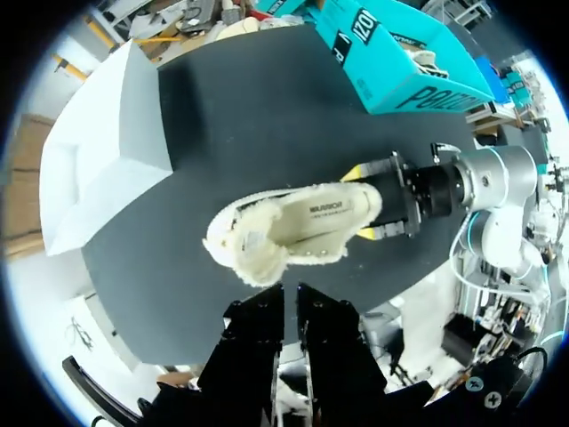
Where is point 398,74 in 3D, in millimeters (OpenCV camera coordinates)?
(153, -203, 171)

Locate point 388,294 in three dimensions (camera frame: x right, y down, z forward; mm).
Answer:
(210, 161, 339)

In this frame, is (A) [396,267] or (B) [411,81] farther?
(A) [396,267]

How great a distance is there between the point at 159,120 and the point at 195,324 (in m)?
0.40

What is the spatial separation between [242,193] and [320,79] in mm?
271

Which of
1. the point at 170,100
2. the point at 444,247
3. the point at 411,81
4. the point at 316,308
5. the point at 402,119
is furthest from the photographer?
the point at 444,247

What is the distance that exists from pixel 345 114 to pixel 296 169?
0.490 feet

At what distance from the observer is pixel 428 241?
0.35m

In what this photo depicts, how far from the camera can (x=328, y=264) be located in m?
0.31

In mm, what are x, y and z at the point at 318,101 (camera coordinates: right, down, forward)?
(54, -215, 297)

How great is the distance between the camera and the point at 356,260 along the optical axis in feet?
1.05

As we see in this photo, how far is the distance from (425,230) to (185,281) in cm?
50.1

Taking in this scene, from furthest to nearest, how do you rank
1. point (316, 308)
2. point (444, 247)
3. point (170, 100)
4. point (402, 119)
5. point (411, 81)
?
1. point (444, 247)
2. point (402, 119)
3. point (170, 100)
4. point (411, 81)
5. point (316, 308)

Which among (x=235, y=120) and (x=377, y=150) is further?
(x=377, y=150)

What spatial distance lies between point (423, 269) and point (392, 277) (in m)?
0.10

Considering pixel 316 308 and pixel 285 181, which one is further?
pixel 285 181

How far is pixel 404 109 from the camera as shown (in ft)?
0.97

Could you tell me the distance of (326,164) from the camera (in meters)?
0.30

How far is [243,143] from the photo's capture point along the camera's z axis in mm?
286

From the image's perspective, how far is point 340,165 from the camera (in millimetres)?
308

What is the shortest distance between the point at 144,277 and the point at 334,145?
434 millimetres

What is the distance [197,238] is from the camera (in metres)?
0.28

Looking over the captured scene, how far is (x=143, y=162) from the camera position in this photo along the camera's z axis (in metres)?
0.20
